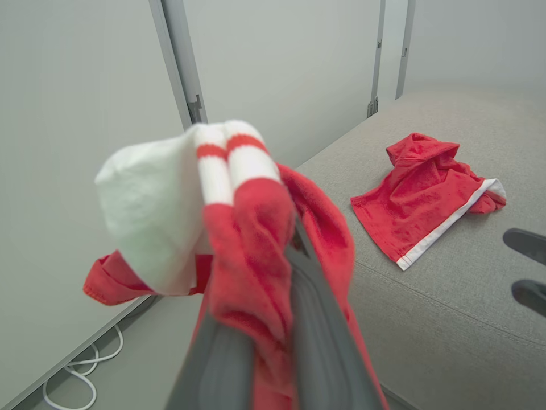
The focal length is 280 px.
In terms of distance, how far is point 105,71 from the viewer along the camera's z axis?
1.683 feet

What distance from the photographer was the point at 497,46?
3.230 feet

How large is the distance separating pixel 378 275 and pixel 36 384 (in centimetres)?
74.1

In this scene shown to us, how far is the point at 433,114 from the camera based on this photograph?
0.762 metres

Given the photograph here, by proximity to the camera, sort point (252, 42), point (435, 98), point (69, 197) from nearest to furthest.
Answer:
point (69, 197), point (252, 42), point (435, 98)

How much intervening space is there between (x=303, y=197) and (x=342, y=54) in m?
1.226

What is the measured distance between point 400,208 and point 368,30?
1142 mm

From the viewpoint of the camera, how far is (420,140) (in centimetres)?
44.3

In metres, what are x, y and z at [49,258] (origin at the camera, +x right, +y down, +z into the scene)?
(-0.433, 0.104, 0.538)

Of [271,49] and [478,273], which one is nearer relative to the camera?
[478,273]

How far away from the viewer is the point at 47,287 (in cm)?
55.0

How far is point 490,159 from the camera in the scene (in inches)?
21.15

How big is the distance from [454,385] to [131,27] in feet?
2.597

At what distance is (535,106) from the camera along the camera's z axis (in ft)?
2.535

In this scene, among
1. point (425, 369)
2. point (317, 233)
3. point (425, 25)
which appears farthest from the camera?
point (425, 25)

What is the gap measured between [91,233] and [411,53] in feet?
4.745

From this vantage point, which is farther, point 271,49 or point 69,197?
point 271,49

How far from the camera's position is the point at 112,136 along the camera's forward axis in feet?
1.836

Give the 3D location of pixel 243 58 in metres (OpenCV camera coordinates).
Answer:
(-0.079, -0.400, 0.746)

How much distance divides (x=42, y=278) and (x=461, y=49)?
155.2 centimetres

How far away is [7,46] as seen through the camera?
1.302 ft

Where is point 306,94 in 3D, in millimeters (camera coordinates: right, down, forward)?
(126, -411, 1021)

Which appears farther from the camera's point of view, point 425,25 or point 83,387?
point 425,25
